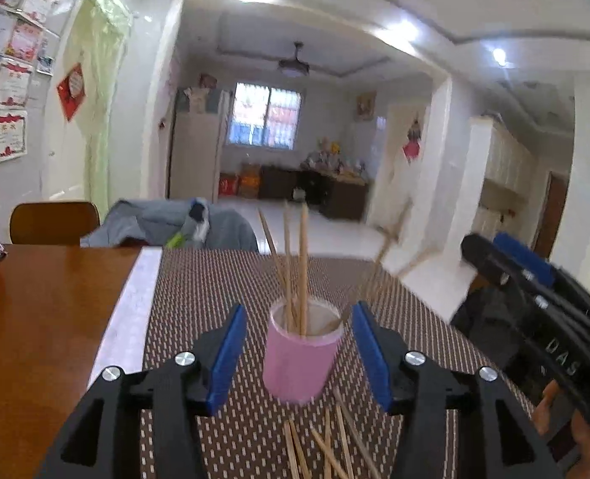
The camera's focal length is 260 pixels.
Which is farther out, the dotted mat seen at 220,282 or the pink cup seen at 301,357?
The dotted mat, I'd say.
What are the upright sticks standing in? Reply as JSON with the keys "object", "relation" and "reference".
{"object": "sticks", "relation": "in", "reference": "pink cup"}
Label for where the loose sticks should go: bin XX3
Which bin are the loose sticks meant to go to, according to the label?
Bin XX3
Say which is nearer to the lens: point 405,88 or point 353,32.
Pretty sure it's point 353,32.
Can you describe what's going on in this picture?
Black and blue robot grippers reach over a table where a pink cup holds some thin sticks and more sticks lie loose, with a bright tiled room in the background.
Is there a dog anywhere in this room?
No, there is no dog in view.
